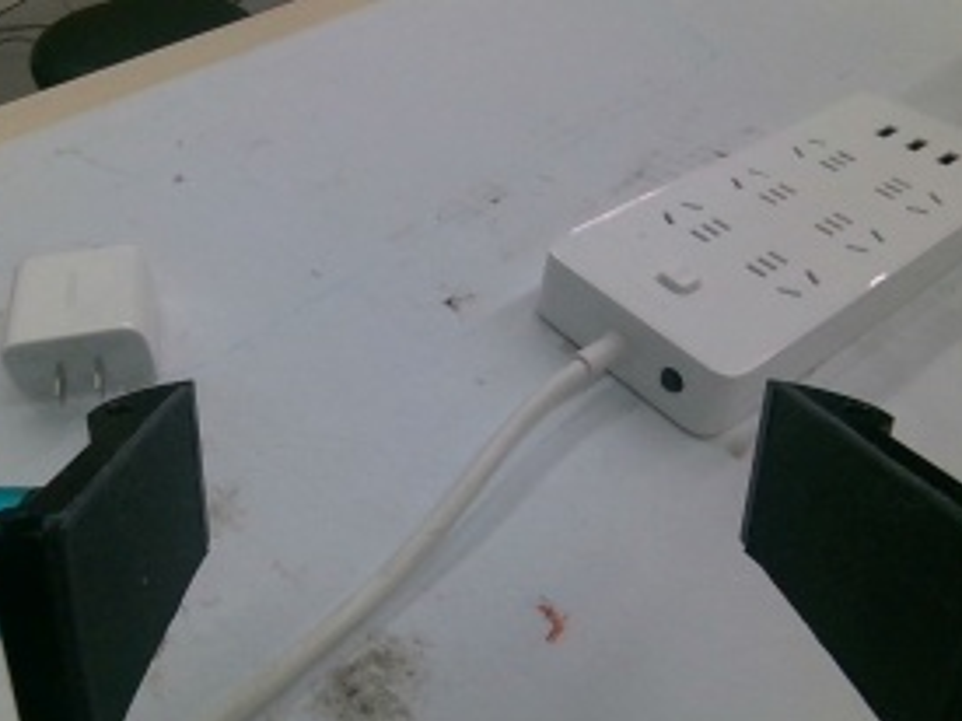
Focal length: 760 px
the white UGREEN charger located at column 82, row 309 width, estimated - 0.046 metres
